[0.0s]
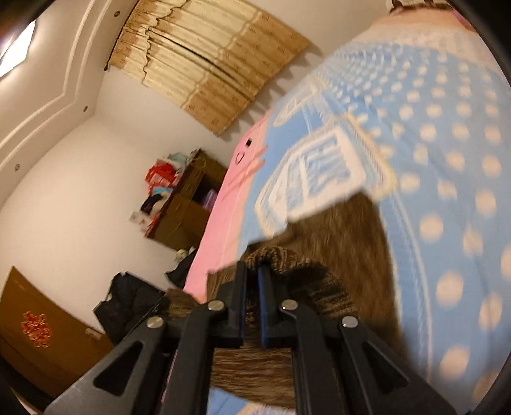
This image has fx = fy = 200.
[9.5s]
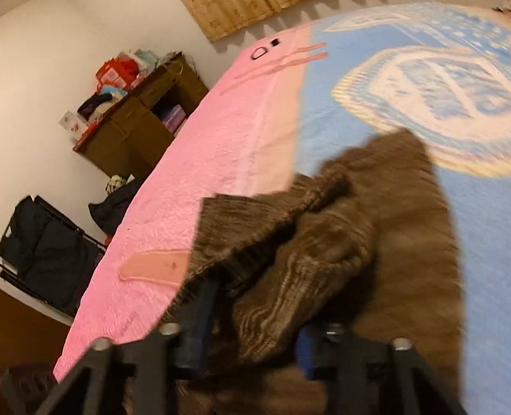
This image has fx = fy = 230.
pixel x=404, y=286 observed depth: 0.10 m
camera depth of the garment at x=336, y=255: 0.10 m
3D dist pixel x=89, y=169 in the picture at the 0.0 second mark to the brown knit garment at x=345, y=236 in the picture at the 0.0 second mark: 2.66 m
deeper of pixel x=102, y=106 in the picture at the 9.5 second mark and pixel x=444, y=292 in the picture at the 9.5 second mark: Pixel x=102, y=106 in the picture at the 9.5 second mark
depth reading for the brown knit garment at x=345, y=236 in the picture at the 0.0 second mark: 0.22 m
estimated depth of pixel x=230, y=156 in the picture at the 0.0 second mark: 2.42 m
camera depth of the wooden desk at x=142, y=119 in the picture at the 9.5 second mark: 1.36 m
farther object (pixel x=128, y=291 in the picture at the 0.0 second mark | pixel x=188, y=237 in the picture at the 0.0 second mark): Pixel x=188, y=237 in the picture at the 0.0 second mark
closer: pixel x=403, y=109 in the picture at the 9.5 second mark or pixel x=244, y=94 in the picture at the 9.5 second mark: Pixel x=403, y=109 in the picture at the 9.5 second mark
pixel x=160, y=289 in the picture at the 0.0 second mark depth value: 1.82 m
